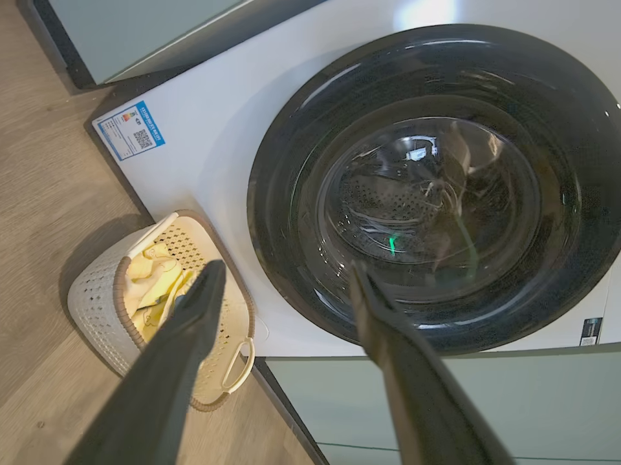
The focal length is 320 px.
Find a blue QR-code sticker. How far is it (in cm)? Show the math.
Location: (130, 129)
Edges: (119, 111), (140, 152)
Apparent span = √((140 − 119)² + (152 − 111)²) = 46 px
Physical span ≈ 7.0 cm
Distance from the camera = focal length × physical span ÷ apparent span = 320 × 7.0 ÷ 46 = 48.7 cm
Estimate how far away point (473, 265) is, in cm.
47.3
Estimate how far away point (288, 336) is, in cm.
68.8
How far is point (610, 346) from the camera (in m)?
0.50
